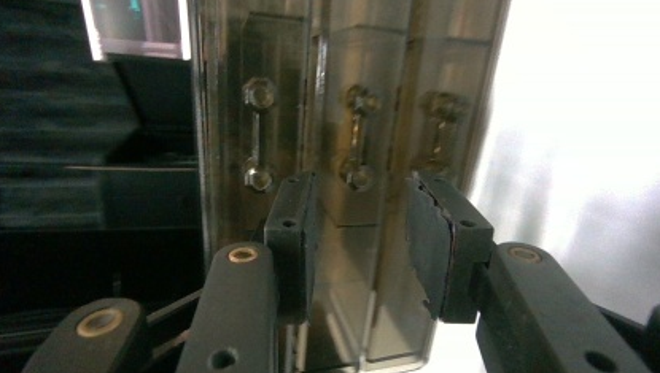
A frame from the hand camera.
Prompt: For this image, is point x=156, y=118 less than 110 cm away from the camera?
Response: no

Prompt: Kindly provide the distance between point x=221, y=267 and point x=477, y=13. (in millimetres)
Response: approximately 116 mm

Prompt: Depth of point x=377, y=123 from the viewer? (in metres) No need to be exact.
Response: approximately 0.12 m

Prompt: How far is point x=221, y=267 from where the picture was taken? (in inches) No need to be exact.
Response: approximately 3 in

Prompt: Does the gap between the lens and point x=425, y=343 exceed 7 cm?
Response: yes

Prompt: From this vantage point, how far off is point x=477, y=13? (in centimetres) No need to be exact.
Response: approximately 12 cm

